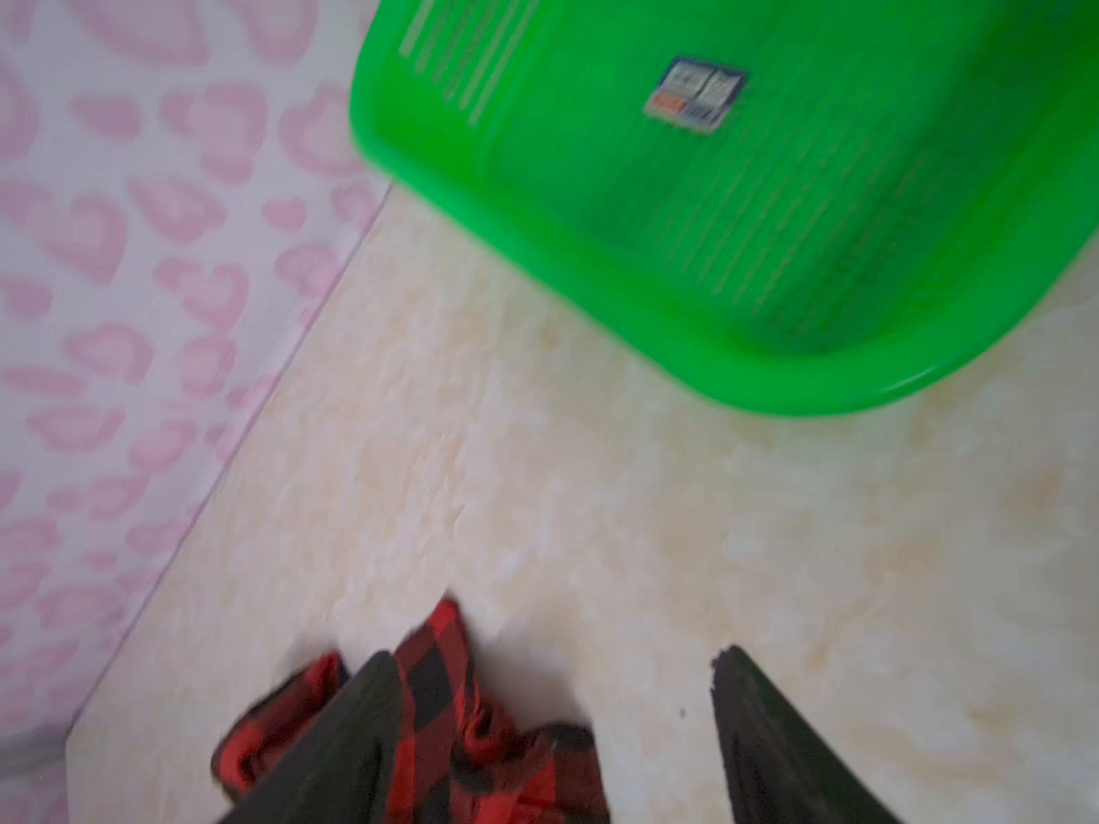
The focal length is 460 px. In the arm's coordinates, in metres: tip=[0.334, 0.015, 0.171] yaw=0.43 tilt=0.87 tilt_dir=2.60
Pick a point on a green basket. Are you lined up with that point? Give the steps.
Green basket: pixel (814, 253)
Spot straight below the gripper: (729, 586)
Gap right in the picture ≈ 0.053 m
Gap up in the picture ≈ 0.149 m
Picture right, in the arm's axes = (cos(yaw), sin(yaw)) = (cos(0.43), sin(0.43)) = (0.909, 0.417)
Picture up, in the arm's axes = (-sin(yaw), cos(yaw)) = (-0.417, 0.909)
Move = gap right × picture right + gap up × picture up = 0.053 × (0.909, 0.417) + 0.149 × (-0.417, 0.909) = (-0.014, 0.158) m
Target = tip + move = (0.334, 0.015) + (-0.014, 0.158) = (0.320, 0.173) m
Distance to move = √((-0.014)² + 0.158²) = 0.159 m
Lined up (within 0.02 m)? 0.159 ≥ 0.02, so no
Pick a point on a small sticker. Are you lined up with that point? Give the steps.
Small sticker: pixel (695, 95)
Spot straight below the gripper: (729, 586)
Gap right in the picture ≈ 0.004 m
Gap up in the picture ≈ 0.260 m
Picture right, in the arm's axes = (cos(yaw), sin(yaw)) = (cos(0.43), sin(0.43)) = (0.909, 0.417)
Picture up, in the arm's axes = (-sin(yaw), cos(yaw)) = (-0.417, 0.909)
Move = gap right × picture right + gap up × picture up = 0.004 × (0.909, 0.417) + 0.260 × (-0.417, 0.909) = (-0.105, 0.238) m
Target = tip + move = (0.334, 0.015) + (-0.105, 0.238) = (0.229, 0.253) m
Distance to move = √((-0.105)² + 0.238²) = 0.260 m
Lined up (within 0.02 m)? 0.260 ≥ 0.02, so no
